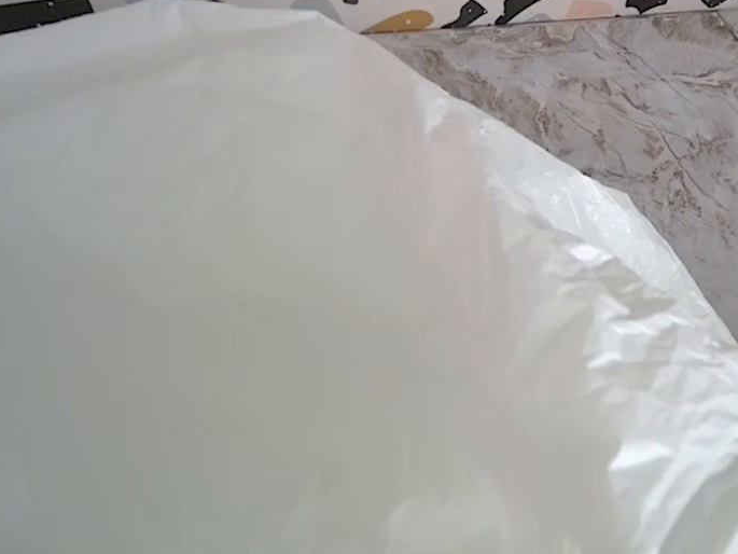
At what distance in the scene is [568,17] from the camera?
2.092 ft

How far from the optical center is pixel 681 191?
0.550 metres

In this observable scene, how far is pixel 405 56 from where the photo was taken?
0.545 m

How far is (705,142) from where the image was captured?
58.3 centimetres
